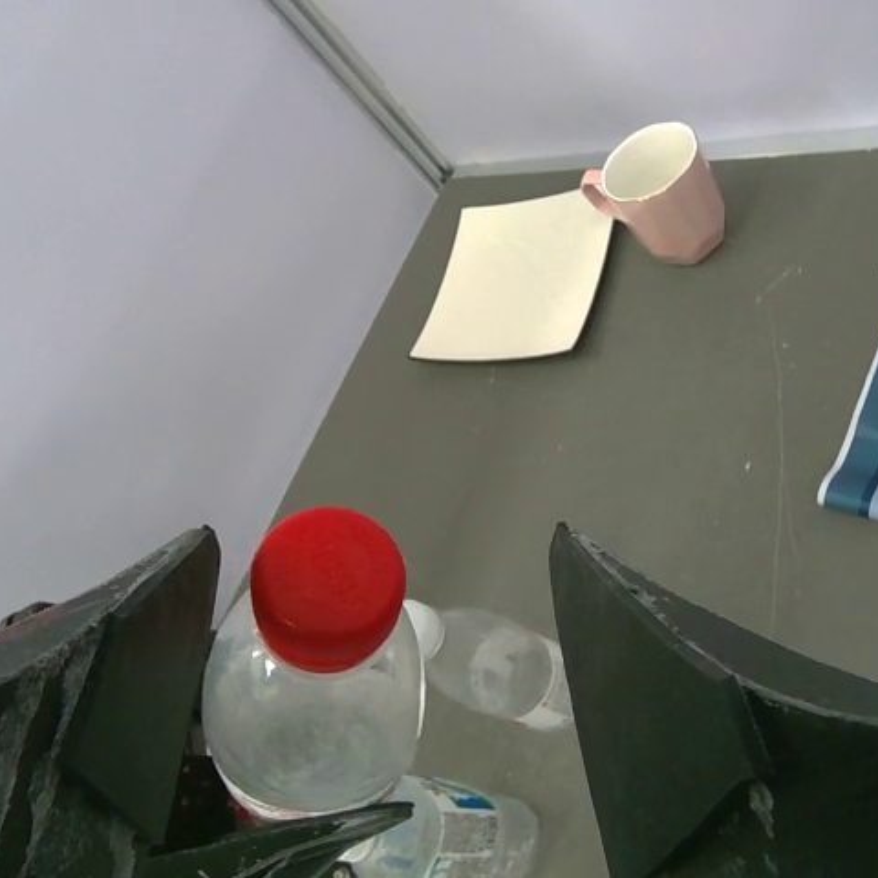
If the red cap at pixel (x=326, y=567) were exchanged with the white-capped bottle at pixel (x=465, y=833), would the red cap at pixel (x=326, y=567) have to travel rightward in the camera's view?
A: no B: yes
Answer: B
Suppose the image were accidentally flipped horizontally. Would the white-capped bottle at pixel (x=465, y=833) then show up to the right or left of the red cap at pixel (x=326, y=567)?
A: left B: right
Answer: A
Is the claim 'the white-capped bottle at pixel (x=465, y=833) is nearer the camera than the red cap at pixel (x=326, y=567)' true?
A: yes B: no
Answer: B
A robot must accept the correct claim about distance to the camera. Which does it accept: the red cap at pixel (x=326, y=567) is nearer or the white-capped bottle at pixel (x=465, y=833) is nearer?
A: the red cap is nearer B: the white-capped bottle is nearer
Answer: A
